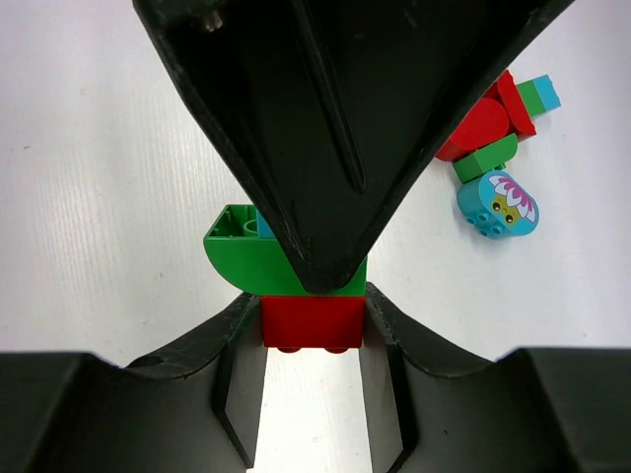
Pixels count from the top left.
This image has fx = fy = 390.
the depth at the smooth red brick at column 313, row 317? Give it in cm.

12.0

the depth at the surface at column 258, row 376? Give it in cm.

12.0

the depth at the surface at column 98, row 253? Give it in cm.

27.5

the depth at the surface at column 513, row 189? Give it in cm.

31.9

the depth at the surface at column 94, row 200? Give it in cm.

27.9

